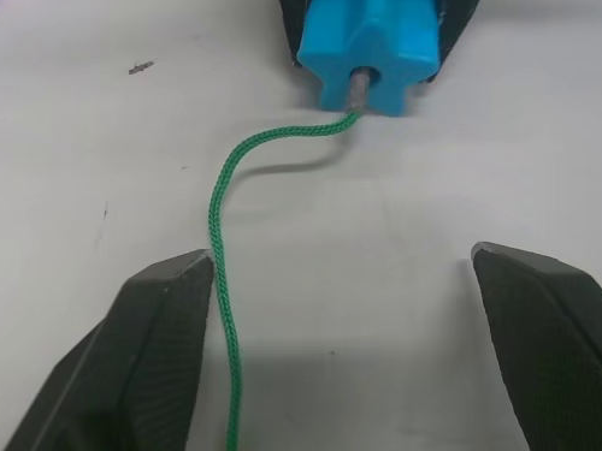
### Estimate the distance between the camera and the spot at x=189, y=188.
approx. 11.4 cm

### Looking at this photo, is the spot at x=355, y=170 farther from the camera than the spot at x=188, y=367? (yes/no)
yes

### Camera-to-spot at x=443, y=301 range?
approx. 10.3 cm

### Quick sanity check: the spot at x=237, y=441 more than 18 cm out from the camera? (yes/no)
no

